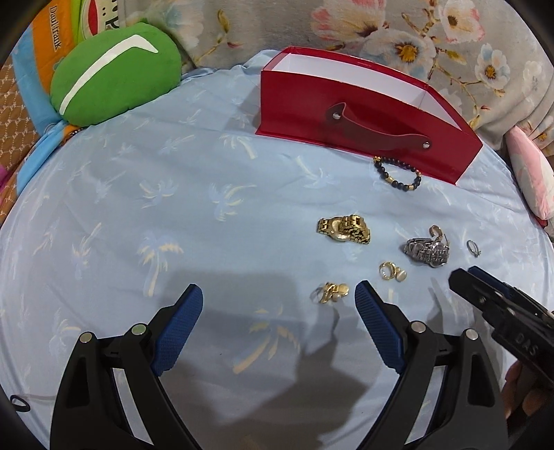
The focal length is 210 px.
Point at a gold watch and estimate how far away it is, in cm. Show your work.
Pixel: (344, 229)
Edge pixels: (342, 241), (345, 216)
Size in pixels = √((345 - 342)² + (241 - 216)²) = 25 px
True size ≈ 2.1 cm
Distance from the camera = focal length × true size / size in pixels = 210 × 2.1 / 25 = 17.6 cm
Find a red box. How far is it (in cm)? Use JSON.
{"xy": [364, 114], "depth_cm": 21.5}
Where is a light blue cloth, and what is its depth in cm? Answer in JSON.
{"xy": [138, 190], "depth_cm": 18.6}
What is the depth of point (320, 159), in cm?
22.3
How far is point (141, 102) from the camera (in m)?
0.355
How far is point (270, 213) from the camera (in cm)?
18.0
